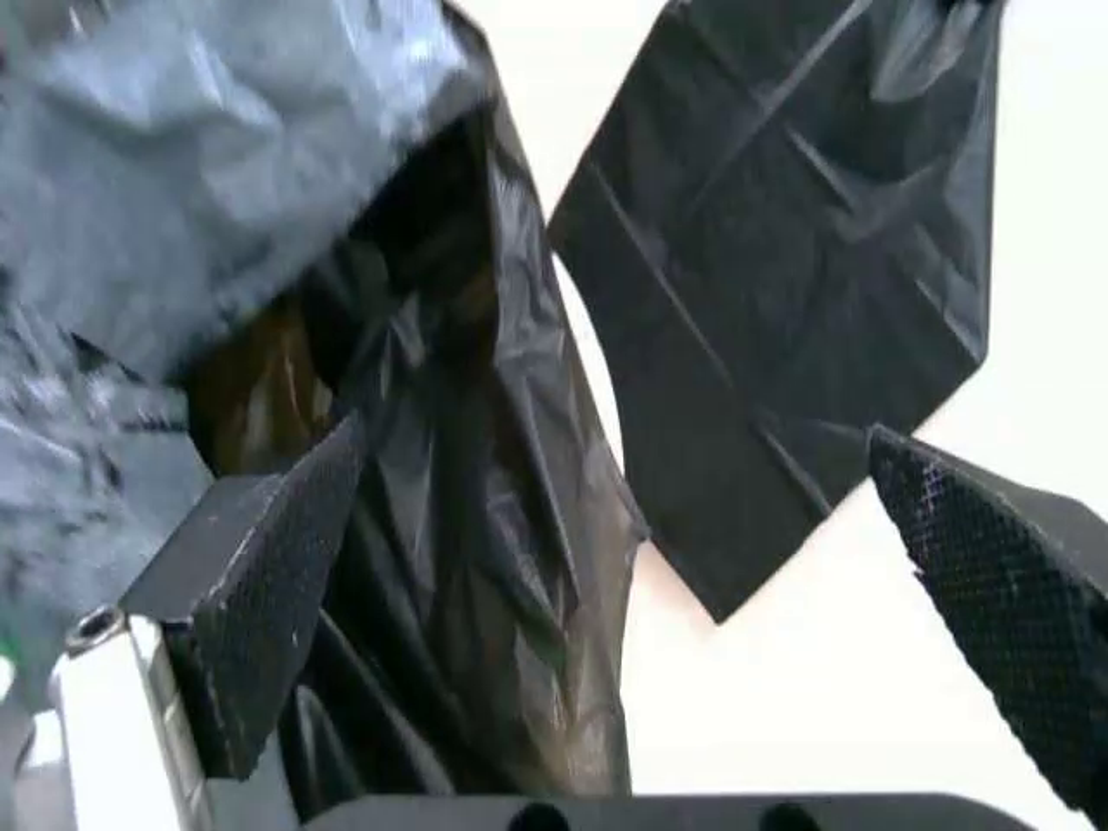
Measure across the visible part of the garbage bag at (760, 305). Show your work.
Actual span ~ 29.2 cm
Edge pixels: (584, 298), (987, 315)
Apparent span = sqrt((987 - 584)**2 + (315 - 298)**2) = 403 px
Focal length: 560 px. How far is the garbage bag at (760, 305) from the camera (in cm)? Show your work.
Distance = focal length * actual span / apparent span = 560 * 29.2 / 403 = 40.6 cm
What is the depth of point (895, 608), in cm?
42.3
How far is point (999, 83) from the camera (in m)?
0.358
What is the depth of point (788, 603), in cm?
46.6
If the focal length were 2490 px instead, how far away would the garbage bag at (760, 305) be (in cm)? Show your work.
Distance = focal length * actual span / apparent span = 2490 * 29.2 / 403 = 180.4 cm
